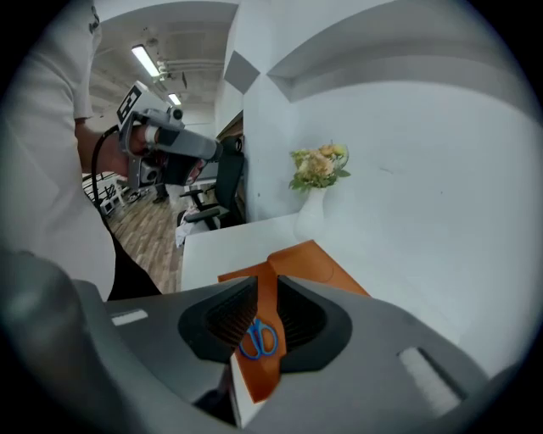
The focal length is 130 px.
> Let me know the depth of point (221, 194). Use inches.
Roughly 46.2 inches.
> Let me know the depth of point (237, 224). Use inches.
Roughly 45.4 inches.
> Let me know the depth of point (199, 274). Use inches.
Roughly 12.1 inches.
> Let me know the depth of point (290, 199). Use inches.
Roughly 33.5 inches.
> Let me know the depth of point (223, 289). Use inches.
Roughly 2.8 inches.
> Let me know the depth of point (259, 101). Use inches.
Roughly 22.3 inches.
